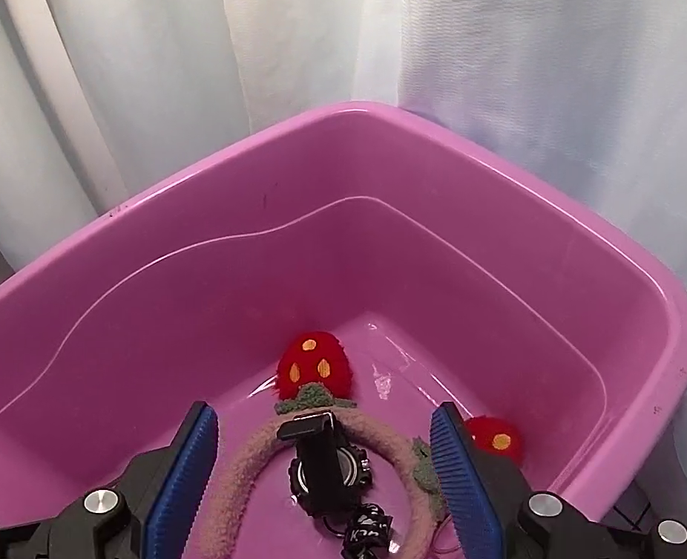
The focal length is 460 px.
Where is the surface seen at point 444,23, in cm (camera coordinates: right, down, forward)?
(4.7, -11.8, 18.4)

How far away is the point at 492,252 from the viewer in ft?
0.80

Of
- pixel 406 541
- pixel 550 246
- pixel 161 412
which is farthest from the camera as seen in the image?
pixel 161 412

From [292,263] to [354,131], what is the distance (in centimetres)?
10.1

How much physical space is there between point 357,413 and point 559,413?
135 mm

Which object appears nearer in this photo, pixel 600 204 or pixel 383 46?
pixel 600 204

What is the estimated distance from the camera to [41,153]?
0.32m

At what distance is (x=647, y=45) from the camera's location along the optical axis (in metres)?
0.15

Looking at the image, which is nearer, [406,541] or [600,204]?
[600,204]

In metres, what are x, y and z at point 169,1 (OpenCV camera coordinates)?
(-0.141, -0.234, 0.310)

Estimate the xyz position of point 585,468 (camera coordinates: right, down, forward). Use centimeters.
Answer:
(7.4, 5.5, 11.5)

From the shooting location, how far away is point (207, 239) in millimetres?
273

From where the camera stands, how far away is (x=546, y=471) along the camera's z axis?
0.24 metres

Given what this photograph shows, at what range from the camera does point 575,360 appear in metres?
0.21

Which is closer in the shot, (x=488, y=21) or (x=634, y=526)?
(x=488, y=21)

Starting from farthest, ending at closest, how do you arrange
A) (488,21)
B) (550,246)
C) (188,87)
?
(188,87) > (550,246) > (488,21)

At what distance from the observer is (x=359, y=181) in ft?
0.99

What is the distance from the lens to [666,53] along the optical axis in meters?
0.15

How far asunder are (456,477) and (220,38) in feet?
1.28

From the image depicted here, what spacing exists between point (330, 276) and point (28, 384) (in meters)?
0.23

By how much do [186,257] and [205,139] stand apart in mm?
176

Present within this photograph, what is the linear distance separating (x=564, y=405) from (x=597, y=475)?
131 mm

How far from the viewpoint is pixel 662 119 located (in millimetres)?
167
